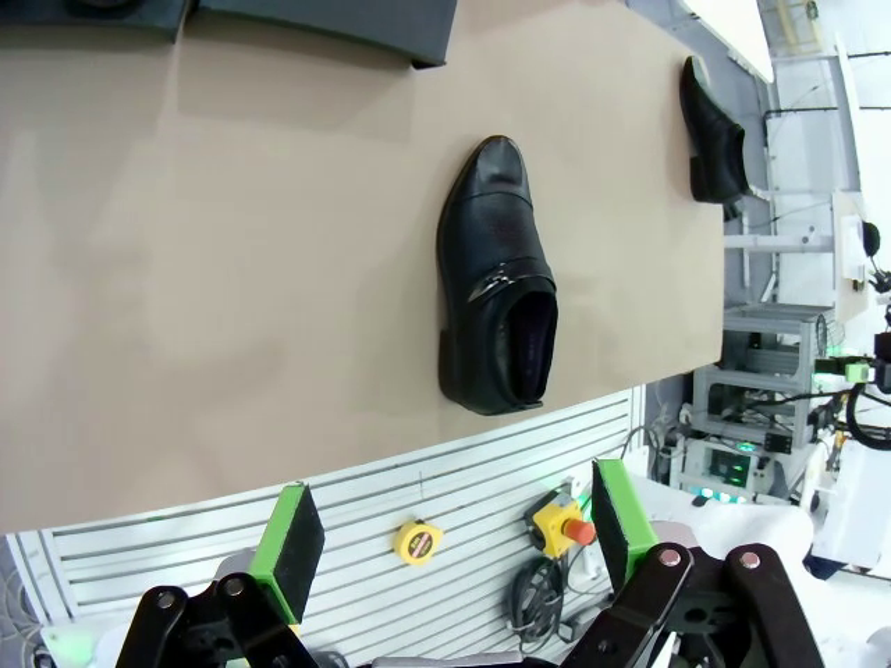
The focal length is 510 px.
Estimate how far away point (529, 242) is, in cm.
45.7
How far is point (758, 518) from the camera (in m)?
0.669
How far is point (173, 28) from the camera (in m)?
0.261
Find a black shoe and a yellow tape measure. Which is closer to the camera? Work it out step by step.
Black shoe: at (496, 340), depth ≈ 43.2 cm
Yellow tape measure: at (415, 542), depth ≈ 64.7 cm
Depths: 43.2 < 64.7
Closer: black shoe
